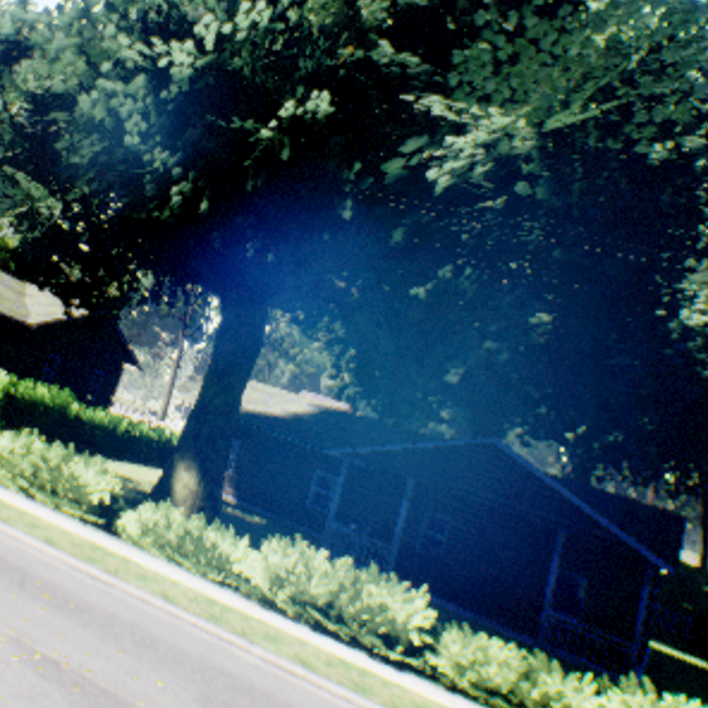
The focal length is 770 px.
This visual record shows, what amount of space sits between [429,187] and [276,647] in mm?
12853

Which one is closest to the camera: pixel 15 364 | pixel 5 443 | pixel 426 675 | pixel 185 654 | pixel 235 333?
pixel 185 654

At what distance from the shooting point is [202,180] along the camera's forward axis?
16648mm

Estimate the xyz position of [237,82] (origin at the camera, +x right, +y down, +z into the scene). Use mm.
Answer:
(-2540, -6046, 16152)

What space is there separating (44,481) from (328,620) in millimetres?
7217

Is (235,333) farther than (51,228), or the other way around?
(235,333)

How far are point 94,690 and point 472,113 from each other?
13.5 m

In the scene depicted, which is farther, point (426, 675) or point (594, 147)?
point (426, 675)

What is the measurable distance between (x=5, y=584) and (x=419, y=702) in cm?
727

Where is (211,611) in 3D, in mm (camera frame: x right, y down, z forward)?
(-2758, 4582, 15098)

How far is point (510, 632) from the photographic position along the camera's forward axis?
2804 centimetres

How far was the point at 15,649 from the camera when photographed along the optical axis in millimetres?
9651

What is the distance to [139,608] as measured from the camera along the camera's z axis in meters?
13.7

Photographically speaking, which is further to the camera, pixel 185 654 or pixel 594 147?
pixel 594 147

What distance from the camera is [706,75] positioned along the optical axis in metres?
22.8

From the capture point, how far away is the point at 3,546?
549 inches

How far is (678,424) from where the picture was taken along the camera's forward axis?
42.4m

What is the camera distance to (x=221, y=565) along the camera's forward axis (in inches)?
703

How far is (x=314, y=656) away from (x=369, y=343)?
10287 millimetres

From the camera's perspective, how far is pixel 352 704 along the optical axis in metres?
13.6

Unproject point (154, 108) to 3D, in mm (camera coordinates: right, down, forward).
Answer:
(-4819, -5948, 17417)

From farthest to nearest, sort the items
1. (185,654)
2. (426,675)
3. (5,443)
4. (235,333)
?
(235,333), (5,443), (426,675), (185,654)

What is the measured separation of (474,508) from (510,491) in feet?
17.9
